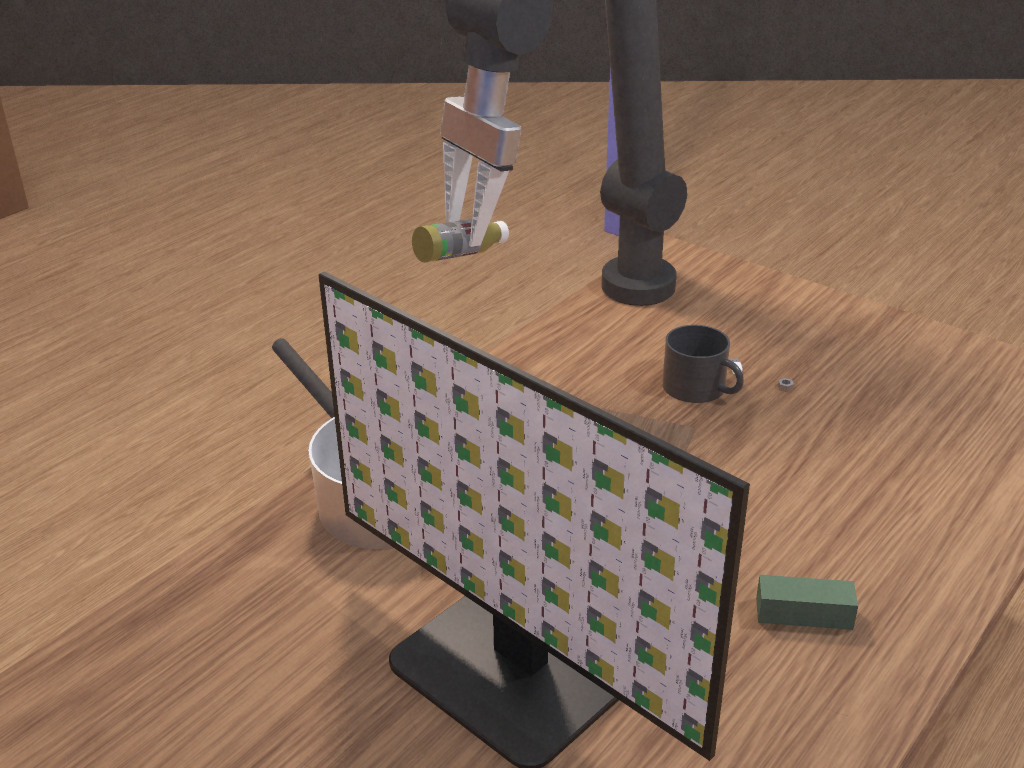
### What's the range from the camera to the mug at column 698, row 371?
Roughly 1.63m

### Is it the case that the block at column 806, row 602 lies farther from the camera than the monitor at column 533, row 537?
Yes

### What's the distance from my viewpoint to the bottle at column 453, row 240?
Roughly 1.59m

